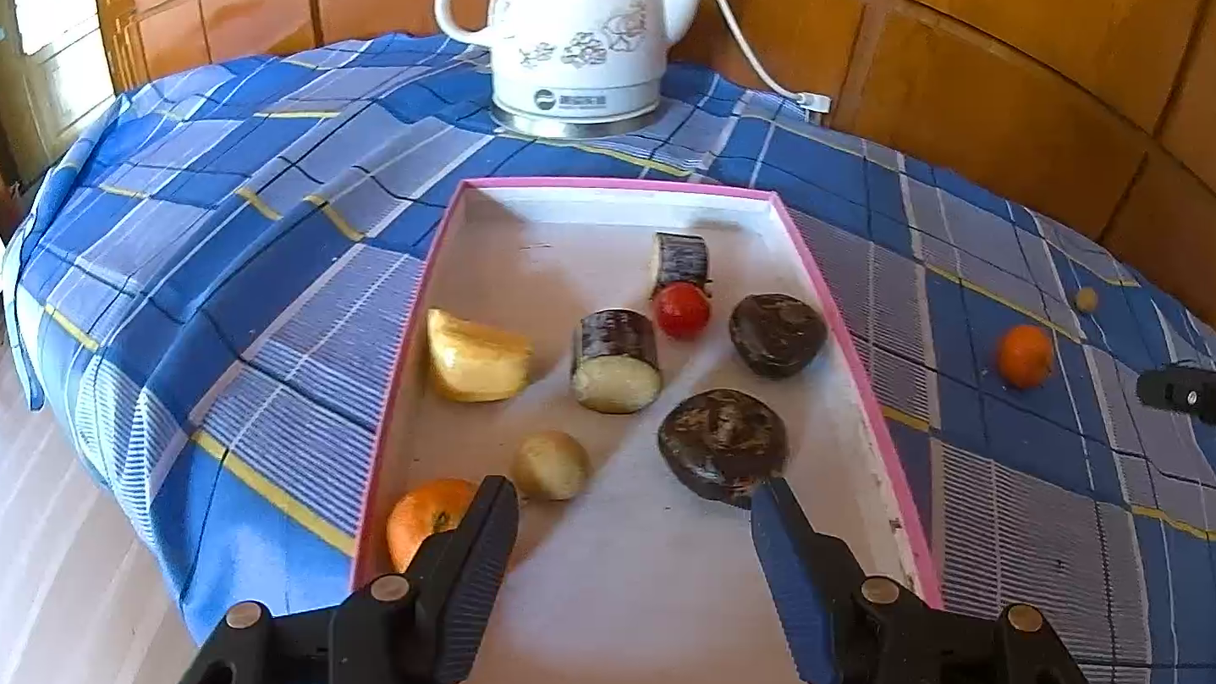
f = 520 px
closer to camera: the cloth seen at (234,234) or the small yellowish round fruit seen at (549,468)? The closer one is the small yellowish round fruit.
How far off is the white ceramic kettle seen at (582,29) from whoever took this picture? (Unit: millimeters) 329mm, roughly.
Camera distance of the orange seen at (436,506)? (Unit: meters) The depth is 0.14m.
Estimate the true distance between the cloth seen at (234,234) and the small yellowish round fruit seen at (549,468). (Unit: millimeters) About 288mm.
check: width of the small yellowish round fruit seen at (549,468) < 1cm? no
